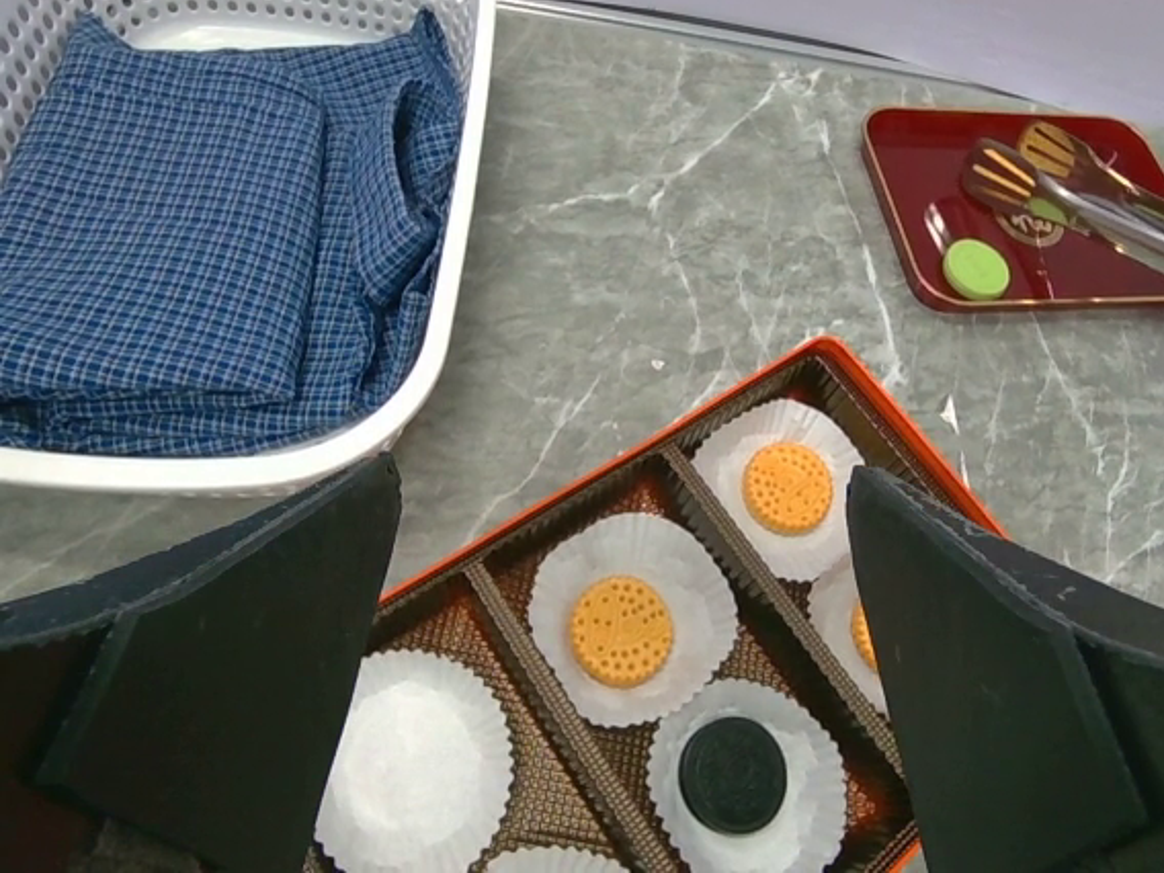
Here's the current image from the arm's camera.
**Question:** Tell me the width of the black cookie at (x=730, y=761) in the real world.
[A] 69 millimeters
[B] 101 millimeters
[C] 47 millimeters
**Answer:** [C]

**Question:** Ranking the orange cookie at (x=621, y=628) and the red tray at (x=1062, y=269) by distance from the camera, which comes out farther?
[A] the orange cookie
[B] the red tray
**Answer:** [B]

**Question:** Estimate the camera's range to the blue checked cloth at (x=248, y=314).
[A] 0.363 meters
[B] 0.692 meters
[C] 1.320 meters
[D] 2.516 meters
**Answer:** [A]

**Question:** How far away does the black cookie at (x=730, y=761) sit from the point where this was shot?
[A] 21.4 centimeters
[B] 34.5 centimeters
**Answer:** [B]

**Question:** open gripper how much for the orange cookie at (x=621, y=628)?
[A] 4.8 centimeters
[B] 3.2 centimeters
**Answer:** [A]

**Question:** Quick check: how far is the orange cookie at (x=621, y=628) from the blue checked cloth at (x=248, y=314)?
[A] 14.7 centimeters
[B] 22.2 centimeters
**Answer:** [B]

